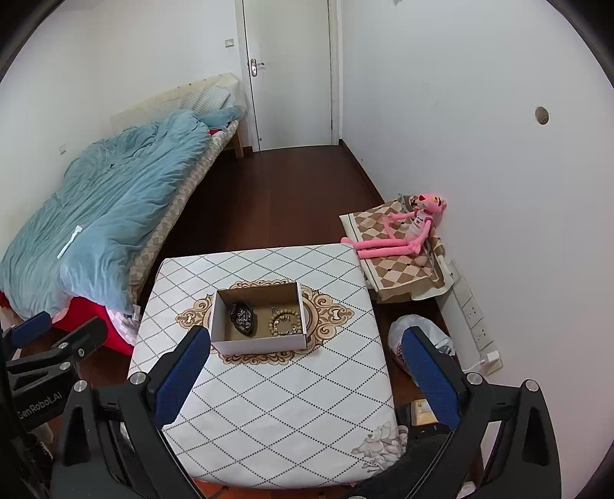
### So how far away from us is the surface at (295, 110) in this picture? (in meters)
The camera is 2.061 meters from the surface at (295, 110).

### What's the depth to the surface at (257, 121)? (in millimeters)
Roughly 2106 millimeters from the viewpoint.

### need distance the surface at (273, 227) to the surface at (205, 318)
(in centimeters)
Looks like 99.6 centimeters.

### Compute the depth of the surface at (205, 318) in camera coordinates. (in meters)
Close to 0.506 meters.

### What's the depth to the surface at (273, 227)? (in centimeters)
It's about 144.1 centimeters away.

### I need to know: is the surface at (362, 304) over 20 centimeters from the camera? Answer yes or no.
yes

